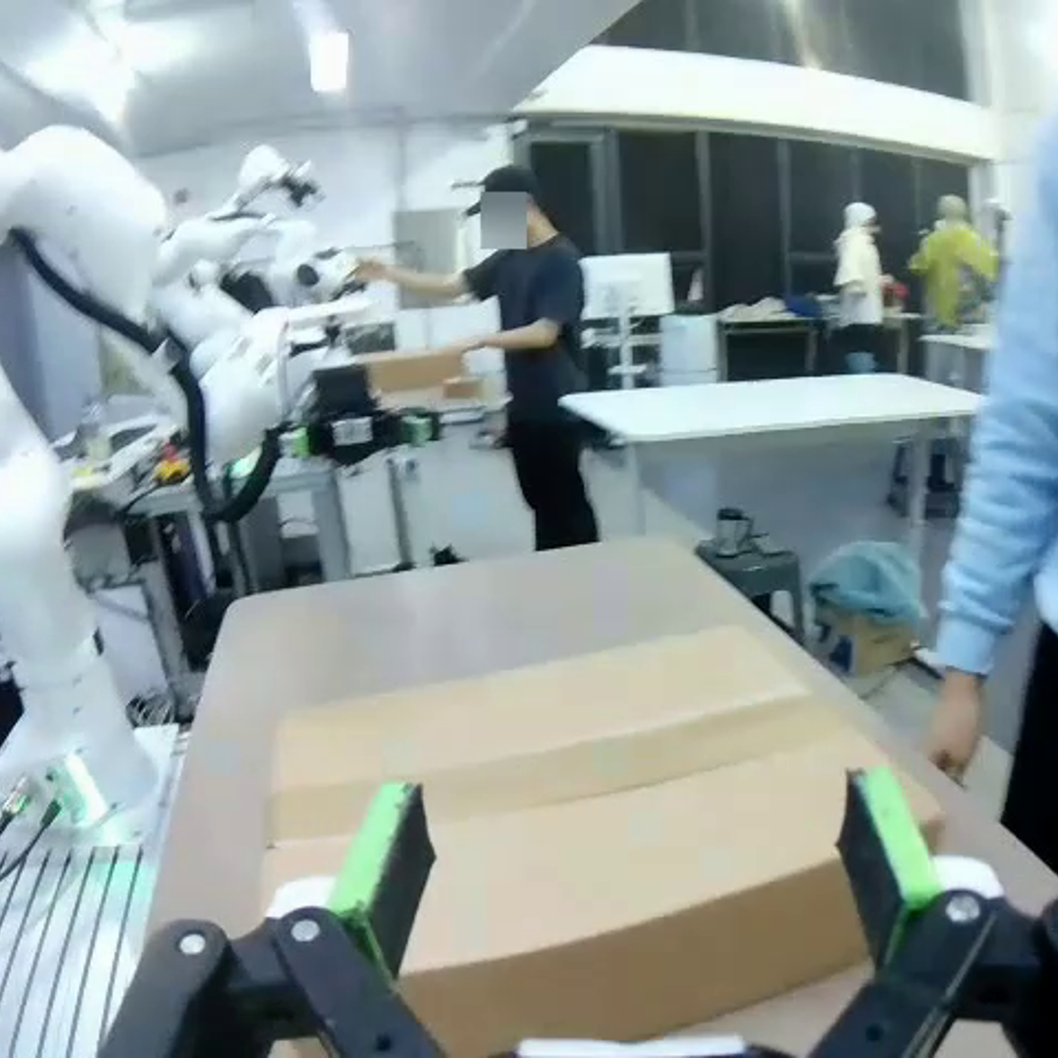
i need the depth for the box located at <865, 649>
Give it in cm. 230.3 cm or so.
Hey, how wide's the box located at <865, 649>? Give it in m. Best guess: 0.182 m.
